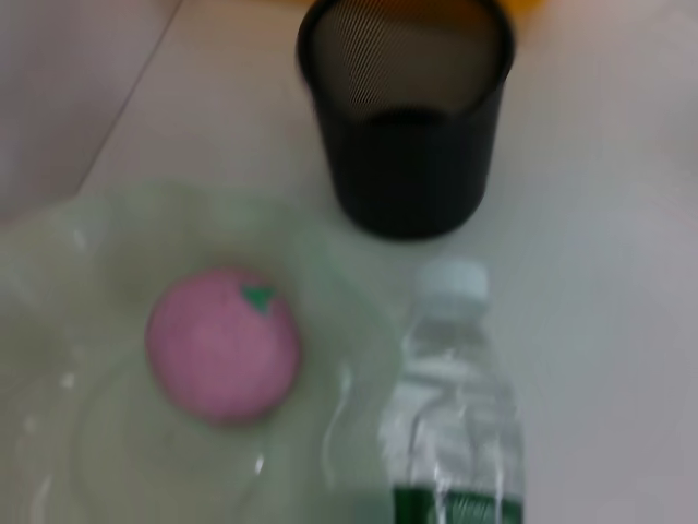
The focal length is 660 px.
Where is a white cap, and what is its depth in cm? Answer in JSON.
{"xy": [452, 284], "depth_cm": 27.6}
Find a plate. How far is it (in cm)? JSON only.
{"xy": [98, 450], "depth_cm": 30.6}
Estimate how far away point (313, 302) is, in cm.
28.9
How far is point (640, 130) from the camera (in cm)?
34.5
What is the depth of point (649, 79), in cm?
35.8
